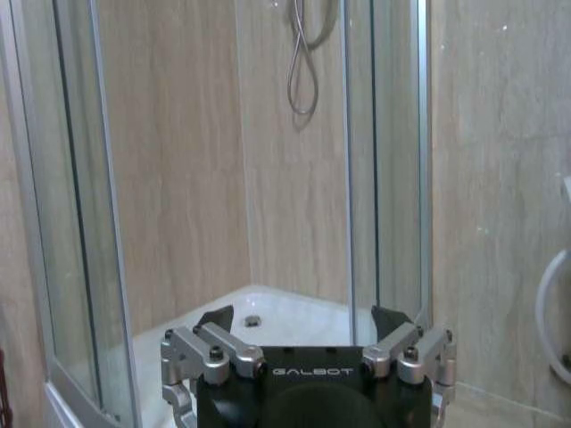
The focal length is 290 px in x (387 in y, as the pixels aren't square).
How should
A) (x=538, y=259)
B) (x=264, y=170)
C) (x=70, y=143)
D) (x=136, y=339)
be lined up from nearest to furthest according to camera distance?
(x=70, y=143)
(x=538, y=259)
(x=136, y=339)
(x=264, y=170)

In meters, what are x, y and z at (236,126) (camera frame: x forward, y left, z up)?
(1.379, 0.239, 0.339)

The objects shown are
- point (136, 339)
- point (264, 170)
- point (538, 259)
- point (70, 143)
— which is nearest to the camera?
point (70, 143)

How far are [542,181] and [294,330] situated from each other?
83.8cm

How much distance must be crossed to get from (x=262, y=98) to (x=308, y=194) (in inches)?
15.88

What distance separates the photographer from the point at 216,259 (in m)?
1.307

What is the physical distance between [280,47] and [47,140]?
0.856 meters

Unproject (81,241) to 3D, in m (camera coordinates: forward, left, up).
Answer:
(0.592, 0.424, -0.032)

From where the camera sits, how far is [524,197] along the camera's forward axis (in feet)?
2.573

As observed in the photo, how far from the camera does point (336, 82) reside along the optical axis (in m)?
1.035

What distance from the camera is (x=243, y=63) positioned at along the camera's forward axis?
1.355 m

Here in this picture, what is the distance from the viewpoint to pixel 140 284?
1061 millimetres

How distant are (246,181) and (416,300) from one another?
0.855m

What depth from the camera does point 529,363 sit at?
2.667 ft

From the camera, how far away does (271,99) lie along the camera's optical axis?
4.186 ft

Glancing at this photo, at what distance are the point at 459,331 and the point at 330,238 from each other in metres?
0.494

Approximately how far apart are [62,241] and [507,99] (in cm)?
127.1

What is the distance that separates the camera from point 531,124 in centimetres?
75.9

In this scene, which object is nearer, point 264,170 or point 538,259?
point 538,259

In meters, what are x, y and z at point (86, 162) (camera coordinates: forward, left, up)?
(0.567, 0.395, 0.086)

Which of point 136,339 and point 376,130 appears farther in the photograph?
point 136,339

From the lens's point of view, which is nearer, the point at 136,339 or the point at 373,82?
the point at 373,82

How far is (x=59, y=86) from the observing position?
0.556 metres
